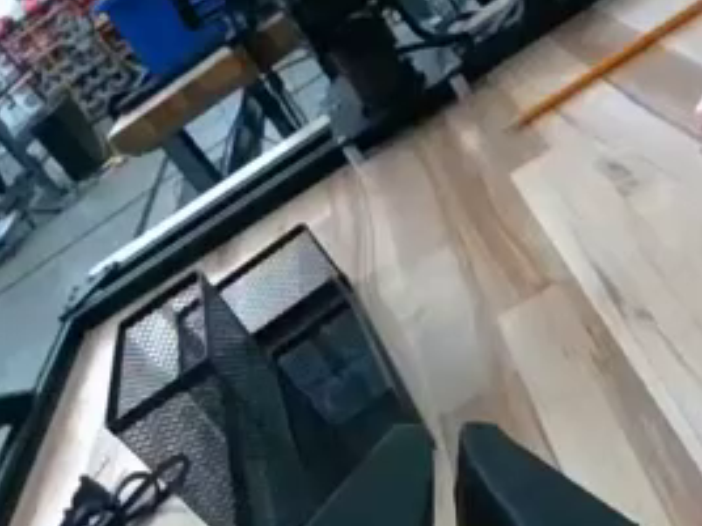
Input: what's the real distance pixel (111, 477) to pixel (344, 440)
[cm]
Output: 21.2 cm
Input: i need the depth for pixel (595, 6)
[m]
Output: 0.706 m
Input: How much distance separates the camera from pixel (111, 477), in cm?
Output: 54.9 cm
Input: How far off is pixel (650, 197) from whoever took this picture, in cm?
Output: 44.2 cm
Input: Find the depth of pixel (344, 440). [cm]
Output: 41.1 cm
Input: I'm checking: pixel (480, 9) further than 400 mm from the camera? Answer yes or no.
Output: Yes
